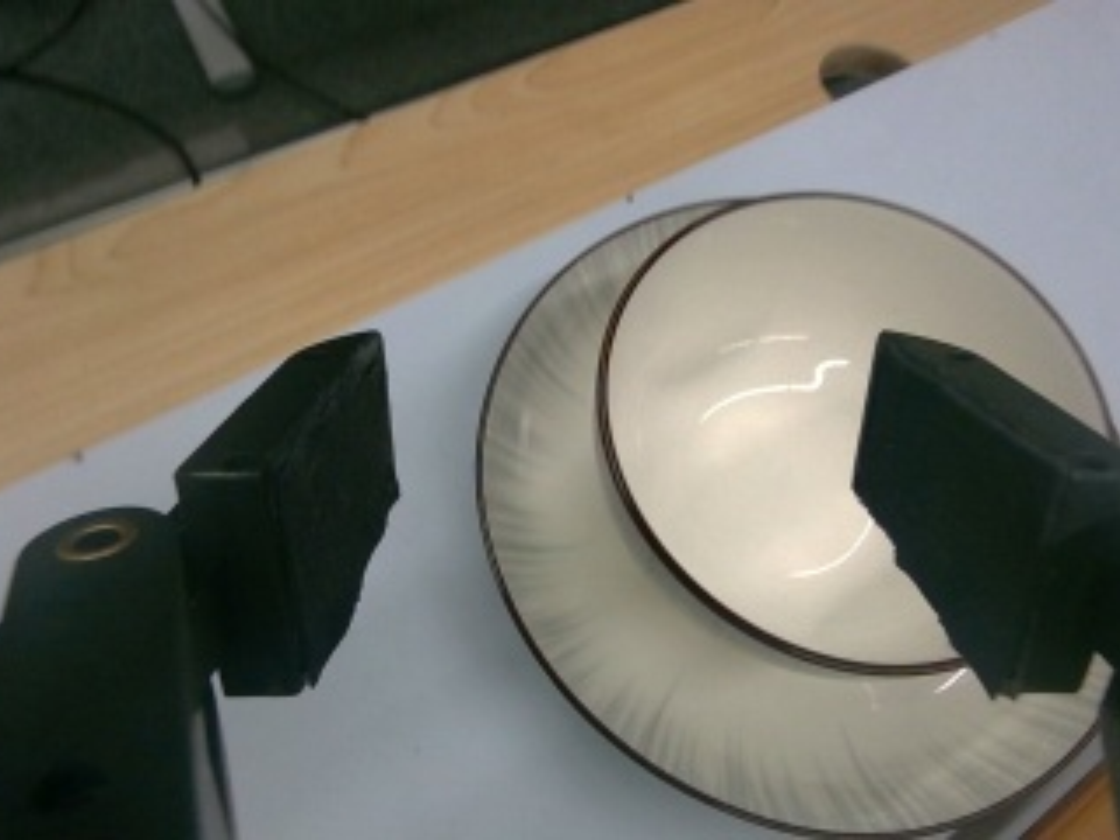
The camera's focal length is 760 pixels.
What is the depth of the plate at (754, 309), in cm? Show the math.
True size ≈ 13.7 cm
Opposite edges: (713, 605), (945, 230)
Apparent size = √((945 - 713)² + (605 - 230)²) = 441 px
Distance from the camera = focal length · true size / apparent size = 760 · 13.7 / 441 = 23.6 cm
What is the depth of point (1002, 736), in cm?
18.6
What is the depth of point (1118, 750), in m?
0.072
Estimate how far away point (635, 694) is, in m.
0.189
